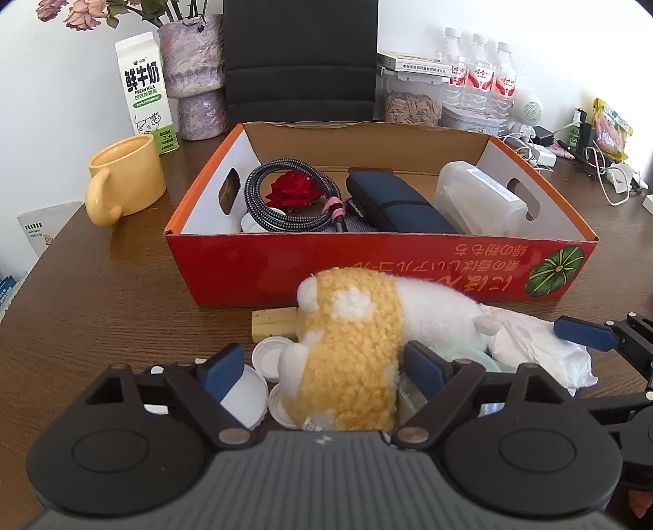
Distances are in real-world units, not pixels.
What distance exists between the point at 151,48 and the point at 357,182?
42.5cm

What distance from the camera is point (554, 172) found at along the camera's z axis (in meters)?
0.449

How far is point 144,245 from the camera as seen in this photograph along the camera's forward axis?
0.276 meters

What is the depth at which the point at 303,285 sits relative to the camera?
166 mm

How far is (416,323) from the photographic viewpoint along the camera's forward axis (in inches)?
6.09

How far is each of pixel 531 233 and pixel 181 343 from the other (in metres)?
0.333

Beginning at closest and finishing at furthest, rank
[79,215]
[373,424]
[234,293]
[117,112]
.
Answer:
[373,424]
[234,293]
[79,215]
[117,112]

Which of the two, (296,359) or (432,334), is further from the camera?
(432,334)

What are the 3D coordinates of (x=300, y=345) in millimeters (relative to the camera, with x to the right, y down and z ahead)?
(-11, 32, 132)

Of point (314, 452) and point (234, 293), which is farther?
point (234, 293)

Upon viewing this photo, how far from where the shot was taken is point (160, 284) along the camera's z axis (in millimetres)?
237

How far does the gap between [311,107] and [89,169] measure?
14.08 inches

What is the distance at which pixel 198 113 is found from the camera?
46.3 cm

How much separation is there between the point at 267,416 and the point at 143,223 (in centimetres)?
27.0

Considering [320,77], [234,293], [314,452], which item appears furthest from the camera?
[320,77]

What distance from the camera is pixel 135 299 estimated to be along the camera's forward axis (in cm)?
22.5

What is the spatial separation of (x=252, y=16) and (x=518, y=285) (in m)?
0.518

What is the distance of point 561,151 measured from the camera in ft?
1.732

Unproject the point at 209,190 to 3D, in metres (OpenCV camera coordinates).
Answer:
(-0.094, -0.067, 0.230)

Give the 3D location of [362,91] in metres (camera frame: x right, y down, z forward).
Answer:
(0.062, -0.302, 0.441)

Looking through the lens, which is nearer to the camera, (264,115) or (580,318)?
(580,318)

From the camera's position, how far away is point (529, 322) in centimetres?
18.8

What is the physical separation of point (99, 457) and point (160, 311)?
0.195 m
